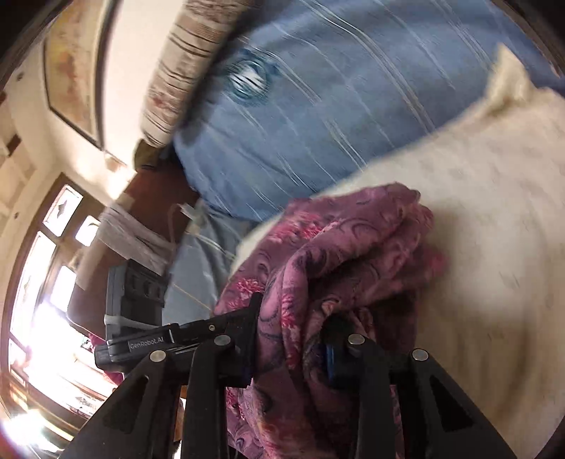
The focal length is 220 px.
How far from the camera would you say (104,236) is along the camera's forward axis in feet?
1.94

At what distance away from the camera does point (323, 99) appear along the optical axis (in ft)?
1.04

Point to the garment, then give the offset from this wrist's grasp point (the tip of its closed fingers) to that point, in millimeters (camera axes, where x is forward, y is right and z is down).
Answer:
(353, 232), offset (-25, 32, -41)

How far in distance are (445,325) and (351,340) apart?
0.442 ft

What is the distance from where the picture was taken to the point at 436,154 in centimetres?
22.9

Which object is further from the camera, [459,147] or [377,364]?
[459,147]

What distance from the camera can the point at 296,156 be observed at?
432 mm

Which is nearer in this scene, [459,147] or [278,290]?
[278,290]

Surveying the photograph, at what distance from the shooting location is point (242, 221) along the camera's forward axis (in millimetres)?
668

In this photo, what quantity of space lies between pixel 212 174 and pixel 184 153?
0.15 m

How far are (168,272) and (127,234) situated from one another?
22.0cm

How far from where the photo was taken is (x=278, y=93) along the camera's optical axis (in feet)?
1.16

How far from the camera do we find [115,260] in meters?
0.62

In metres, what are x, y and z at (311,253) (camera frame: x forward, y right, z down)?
(0.096, 0.012, 0.005)

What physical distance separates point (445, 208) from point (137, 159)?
105.5 cm

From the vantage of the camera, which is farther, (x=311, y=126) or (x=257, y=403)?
(x=311, y=126)

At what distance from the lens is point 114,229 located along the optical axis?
616 millimetres

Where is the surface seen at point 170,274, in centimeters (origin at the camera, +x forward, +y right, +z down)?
(68.9, -41.0, 11.6)

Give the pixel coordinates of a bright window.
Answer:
[39, 282]
